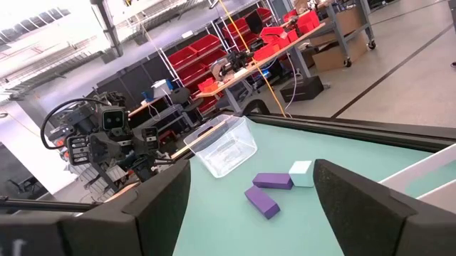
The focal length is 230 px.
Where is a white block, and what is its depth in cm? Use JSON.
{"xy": [301, 171], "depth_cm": 34.5}
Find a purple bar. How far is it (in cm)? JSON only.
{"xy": [258, 198], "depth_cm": 36.7}
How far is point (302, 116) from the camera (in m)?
2.656
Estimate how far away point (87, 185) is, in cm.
247.3
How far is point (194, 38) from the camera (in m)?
4.180
